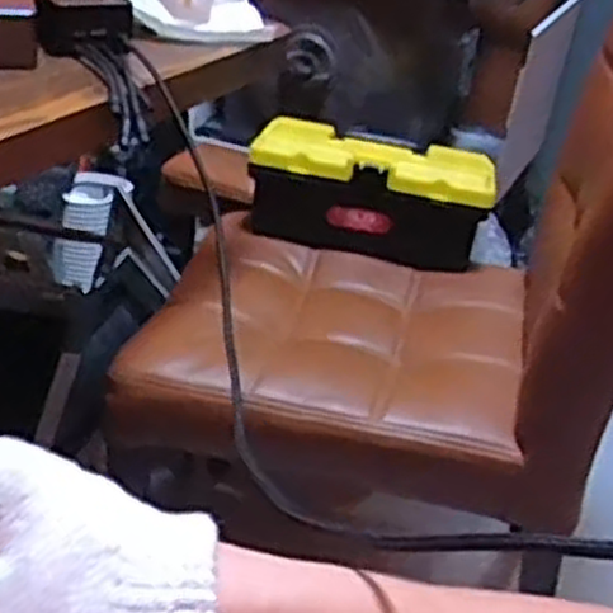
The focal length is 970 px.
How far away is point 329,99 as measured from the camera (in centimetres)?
136.7

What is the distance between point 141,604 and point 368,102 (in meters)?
1.126

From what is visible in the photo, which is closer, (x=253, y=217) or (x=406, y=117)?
(x=253, y=217)

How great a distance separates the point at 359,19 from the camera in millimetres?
1265

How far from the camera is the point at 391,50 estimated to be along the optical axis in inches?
50.59

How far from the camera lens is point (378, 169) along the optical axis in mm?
1122

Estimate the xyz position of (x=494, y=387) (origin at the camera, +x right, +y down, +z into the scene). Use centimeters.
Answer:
(19.2, 8.3, 100.2)

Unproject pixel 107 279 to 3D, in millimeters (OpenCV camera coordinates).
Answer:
(-246, -33, 1195)

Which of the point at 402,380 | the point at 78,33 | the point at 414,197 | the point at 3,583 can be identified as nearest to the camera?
the point at 3,583

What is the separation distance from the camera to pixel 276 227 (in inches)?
46.53

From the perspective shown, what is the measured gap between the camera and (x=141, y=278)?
144.4 cm

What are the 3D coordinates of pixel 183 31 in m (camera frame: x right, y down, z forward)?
(-0.116, -0.260, 0.908)

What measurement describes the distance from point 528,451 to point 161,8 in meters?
0.540

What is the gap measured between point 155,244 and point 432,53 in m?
0.493

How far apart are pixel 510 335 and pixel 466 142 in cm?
47.0

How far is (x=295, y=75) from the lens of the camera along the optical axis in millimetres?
1349

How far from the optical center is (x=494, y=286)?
1.139 meters

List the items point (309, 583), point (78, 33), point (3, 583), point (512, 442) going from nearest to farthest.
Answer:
point (3, 583)
point (309, 583)
point (78, 33)
point (512, 442)

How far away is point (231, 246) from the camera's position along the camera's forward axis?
118.8cm

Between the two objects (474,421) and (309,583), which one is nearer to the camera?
(309,583)

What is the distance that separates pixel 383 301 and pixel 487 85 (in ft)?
1.882

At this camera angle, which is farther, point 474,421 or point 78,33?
point 474,421

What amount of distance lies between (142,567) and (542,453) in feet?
2.192
